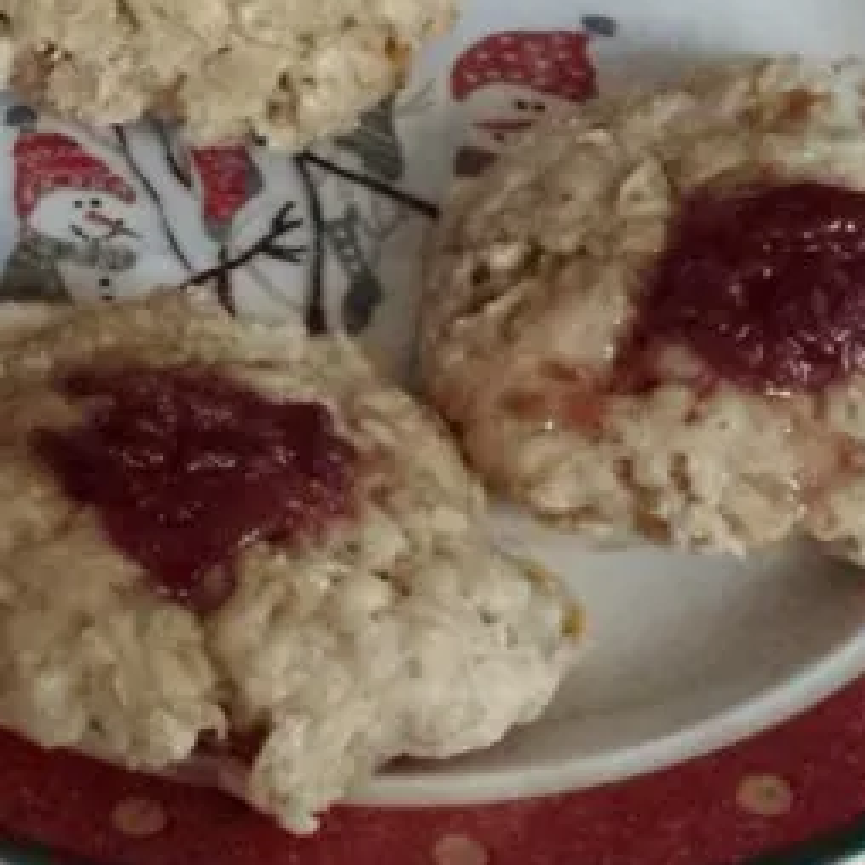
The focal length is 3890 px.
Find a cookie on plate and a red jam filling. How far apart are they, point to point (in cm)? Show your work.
Cookie on plate: at (195, 553), depth ≈ 36.3 cm
Red jam filling: at (195, 471), depth ≈ 36.7 cm
Difference in the image plane ≈ 0.7 cm
Depth difference = 36.7 − 36.3 = 0.4 cm
Distance = √(difference in the image plane² + depth difference²) = √(0.7² + 0.4²) = 0.8 cm
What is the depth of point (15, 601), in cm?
36.1
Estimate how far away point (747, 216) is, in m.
0.39
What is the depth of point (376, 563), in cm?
36.6
